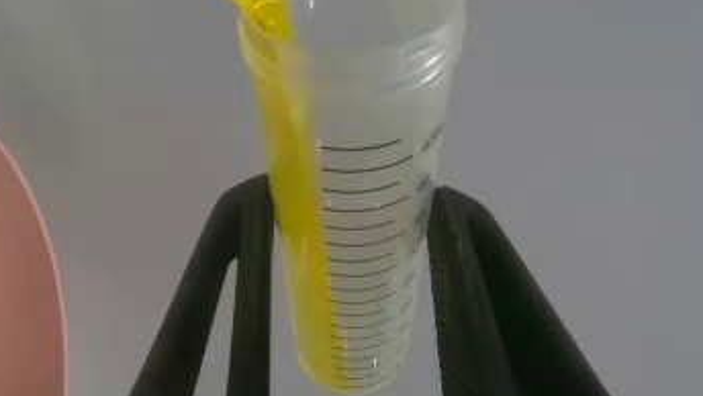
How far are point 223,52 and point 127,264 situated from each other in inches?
4.39

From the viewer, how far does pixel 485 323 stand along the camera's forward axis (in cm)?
9.2

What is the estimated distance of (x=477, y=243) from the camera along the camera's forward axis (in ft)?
0.357

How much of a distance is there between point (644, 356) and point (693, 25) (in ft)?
0.552

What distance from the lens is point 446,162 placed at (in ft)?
1.056

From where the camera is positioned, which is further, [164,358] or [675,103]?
[675,103]

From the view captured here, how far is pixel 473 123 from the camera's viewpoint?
0.319 m

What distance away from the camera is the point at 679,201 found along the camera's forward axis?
13.52 inches

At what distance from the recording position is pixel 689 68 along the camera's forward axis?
1.074 feet

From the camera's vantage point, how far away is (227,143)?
0.307 meters

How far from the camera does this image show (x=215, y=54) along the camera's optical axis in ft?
0.974

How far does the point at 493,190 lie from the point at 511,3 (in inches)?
3.39

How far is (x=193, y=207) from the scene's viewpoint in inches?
12.25

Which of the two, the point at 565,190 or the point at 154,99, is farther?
the point at 565,190

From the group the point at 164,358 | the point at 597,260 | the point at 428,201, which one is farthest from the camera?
the point at 597,260

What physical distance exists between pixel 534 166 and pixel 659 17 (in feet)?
0.281

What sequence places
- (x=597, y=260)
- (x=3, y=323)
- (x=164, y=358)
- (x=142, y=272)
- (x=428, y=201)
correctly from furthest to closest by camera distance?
(x=597, y=260)
(x=142, y=272)
(x=3, y=323)
(x=428, y=201)
(x=164, y=358)

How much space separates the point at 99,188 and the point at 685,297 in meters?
0.302

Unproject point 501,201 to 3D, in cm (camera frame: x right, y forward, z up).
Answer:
(7.2, 33.0, -0.2)

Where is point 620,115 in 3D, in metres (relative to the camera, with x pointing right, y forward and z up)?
(0.126, 0.328, 0.039)

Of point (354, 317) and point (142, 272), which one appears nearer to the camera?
point (354, 317)

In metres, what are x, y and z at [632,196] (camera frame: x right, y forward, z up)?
(0.137, 0.339, 0.000)

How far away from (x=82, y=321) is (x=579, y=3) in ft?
0.915
